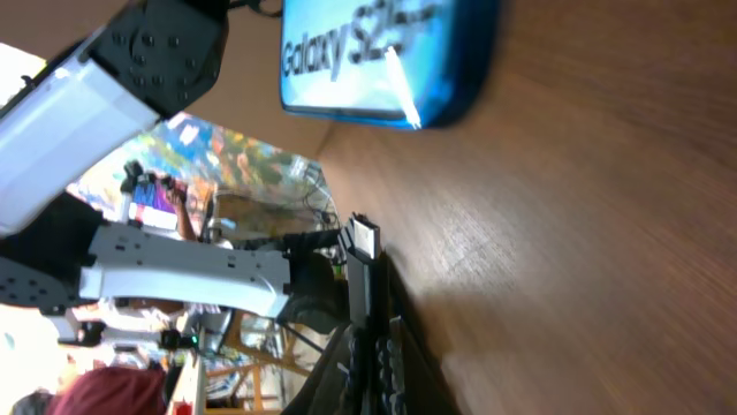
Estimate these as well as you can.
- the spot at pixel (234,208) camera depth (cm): 255.6
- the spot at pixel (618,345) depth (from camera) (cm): 27.6
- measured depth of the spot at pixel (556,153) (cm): 36.6
